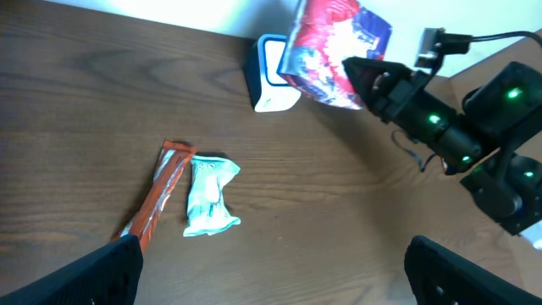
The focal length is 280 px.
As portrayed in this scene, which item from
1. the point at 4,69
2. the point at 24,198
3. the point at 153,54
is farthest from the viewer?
the point at 153,54

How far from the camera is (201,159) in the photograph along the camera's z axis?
0.43m

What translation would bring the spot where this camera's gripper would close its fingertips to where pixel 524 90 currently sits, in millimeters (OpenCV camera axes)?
(240, -93, 164)

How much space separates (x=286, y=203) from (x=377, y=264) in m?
0.24

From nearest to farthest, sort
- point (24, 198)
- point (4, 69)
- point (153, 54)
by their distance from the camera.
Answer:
point (24, 198)
point (4, 69)
point (153, 54)

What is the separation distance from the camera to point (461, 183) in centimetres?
31.1

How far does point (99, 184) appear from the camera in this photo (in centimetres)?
37.3

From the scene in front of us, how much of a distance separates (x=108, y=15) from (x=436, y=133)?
520 millimetres

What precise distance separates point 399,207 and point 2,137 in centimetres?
72.6

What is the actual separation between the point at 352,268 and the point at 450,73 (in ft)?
2.59

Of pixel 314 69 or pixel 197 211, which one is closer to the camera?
pixel 314 69

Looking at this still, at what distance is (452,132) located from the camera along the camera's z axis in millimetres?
318

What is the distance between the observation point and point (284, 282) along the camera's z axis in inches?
18.13

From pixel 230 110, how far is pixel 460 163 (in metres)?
0.36

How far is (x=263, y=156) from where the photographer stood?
51.2 cm

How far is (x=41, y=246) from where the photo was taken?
1.071 ft

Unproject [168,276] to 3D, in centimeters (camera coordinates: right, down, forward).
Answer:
(-14.7, 17.3, 38.1)

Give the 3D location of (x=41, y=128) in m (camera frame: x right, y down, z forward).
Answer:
(-0.307, -0.033, 0.359)

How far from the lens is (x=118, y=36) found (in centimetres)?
44.4

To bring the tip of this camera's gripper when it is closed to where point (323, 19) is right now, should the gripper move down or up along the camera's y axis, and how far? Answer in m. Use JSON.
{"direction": "up", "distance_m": 0.189}

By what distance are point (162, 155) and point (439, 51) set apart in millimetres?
397

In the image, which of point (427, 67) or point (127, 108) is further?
point (127, 108)

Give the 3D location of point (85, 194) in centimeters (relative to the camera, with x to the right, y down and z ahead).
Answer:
(-25.0, 5.5, 36.2)

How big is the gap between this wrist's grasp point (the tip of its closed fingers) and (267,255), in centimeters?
39.0

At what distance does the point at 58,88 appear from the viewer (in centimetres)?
38.2

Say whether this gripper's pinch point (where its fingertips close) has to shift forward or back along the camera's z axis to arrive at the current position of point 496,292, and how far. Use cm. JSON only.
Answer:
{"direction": "back", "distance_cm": 3.7}

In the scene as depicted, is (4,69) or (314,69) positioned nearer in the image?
(314,69)
